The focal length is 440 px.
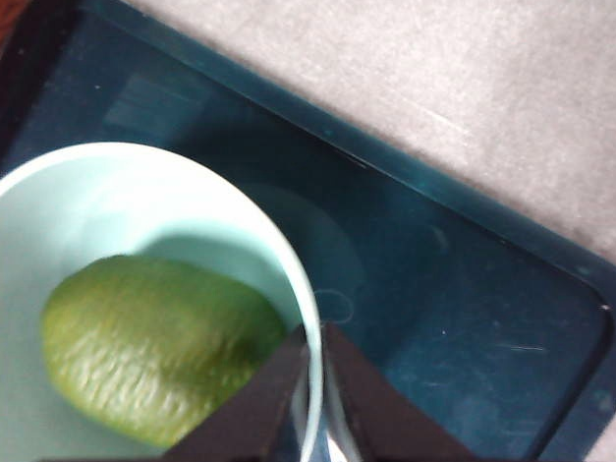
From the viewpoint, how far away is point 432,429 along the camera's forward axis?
0.073 m

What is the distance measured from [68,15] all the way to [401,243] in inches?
6.43

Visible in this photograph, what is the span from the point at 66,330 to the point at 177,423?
42 millimetres

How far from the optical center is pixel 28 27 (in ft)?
0.613

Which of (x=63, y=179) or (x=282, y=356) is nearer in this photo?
(x=282, y=356)

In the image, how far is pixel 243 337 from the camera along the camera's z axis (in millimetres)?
128

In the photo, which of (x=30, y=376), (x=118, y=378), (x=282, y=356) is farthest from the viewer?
(x=30, y=376)

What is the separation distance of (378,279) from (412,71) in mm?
76

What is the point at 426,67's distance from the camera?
0.519 ft

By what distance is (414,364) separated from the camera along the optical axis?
0.520 feet

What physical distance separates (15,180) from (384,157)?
0.113 meters

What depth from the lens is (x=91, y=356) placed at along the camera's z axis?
126 mm

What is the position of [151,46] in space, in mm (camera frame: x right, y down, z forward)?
(-61, -73, 176)

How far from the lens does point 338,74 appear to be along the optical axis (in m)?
0.164

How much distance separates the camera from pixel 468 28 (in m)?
0.155

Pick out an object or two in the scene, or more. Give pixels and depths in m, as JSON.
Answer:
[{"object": "dark green avocado", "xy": [159, 341], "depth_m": 0.124}, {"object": "teal bowl", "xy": [109, 204], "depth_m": 0.146}, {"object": "tray", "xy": [434, 293], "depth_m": 0.157}]

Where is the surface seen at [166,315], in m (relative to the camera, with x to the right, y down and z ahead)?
(-0.040, 0.024, 0.127)

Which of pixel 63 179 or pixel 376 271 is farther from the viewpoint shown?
pixel 376 271
